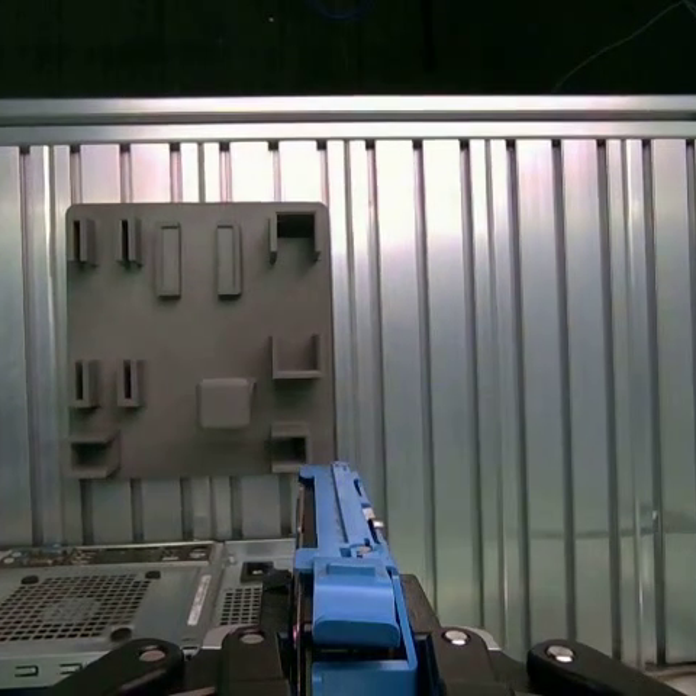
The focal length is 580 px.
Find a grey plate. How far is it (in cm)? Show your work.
Location: (197, 341)
Edges: (197, 203), (203, 476)
Apparent size = √((203 − 197)² + (476 − 203)²) = 273 px
Physical size ≈ 21.6 cm
Distance from the camera = focal length × physical size ÷ apparent size = 580 × 21.6 ÷ 273 = 45.9 cm
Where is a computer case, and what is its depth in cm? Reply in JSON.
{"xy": [63, 608], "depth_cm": 33.8}
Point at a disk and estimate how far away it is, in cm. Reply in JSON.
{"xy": [341, 573], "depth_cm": 12.6}
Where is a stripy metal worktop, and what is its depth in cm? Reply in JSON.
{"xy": [540, 363], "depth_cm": 48.1}
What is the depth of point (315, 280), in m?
0.46
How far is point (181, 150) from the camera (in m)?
0.46
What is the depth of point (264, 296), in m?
0.46
